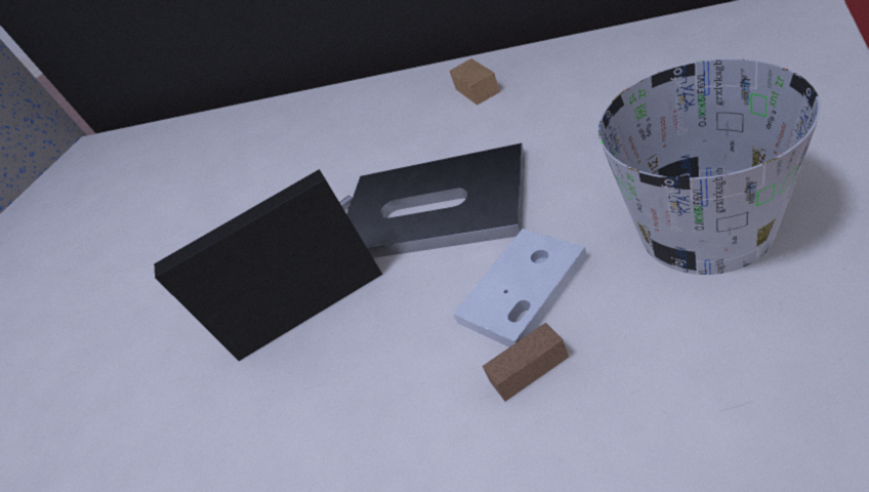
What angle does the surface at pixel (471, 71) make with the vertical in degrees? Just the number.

90

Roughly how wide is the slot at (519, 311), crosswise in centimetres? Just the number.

1.3

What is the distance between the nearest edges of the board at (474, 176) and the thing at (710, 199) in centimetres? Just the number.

10.6

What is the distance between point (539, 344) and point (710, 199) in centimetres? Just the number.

15.8

